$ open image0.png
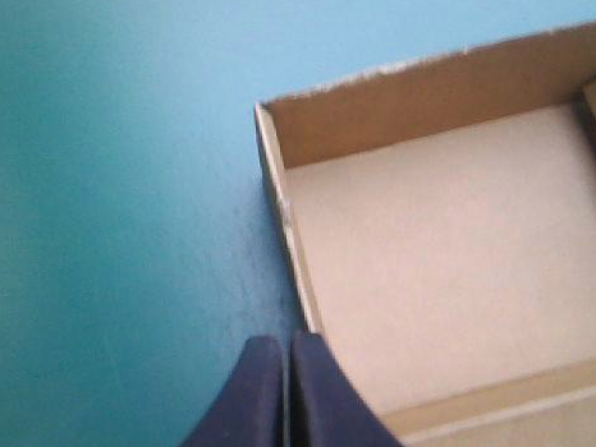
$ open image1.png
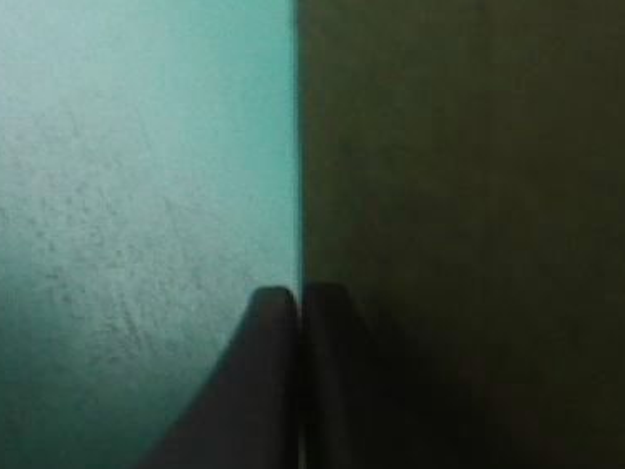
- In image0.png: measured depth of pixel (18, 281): 41.5cm
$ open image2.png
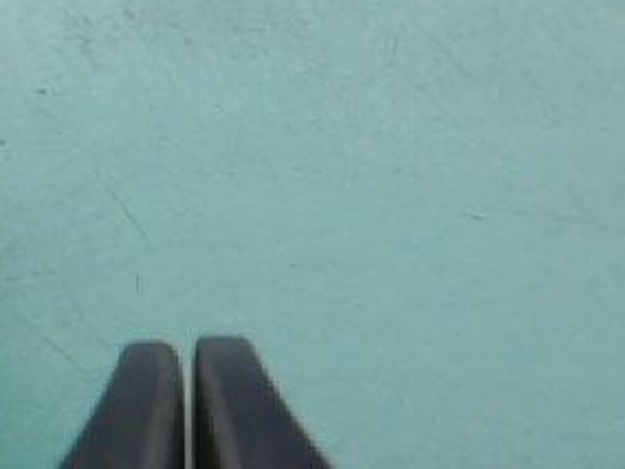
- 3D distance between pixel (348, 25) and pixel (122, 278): 14.2cm
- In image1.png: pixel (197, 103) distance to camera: 50.7cm
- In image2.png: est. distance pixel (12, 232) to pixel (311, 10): 15.0cm
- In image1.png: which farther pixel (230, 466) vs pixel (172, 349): Pixel (172, 349)
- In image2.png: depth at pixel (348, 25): 41.8cm
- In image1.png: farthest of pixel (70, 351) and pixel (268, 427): Pixel (70, 351)
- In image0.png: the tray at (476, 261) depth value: 42.5cm
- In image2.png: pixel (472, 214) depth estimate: 36.1cm
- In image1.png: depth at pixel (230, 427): 8.3cm
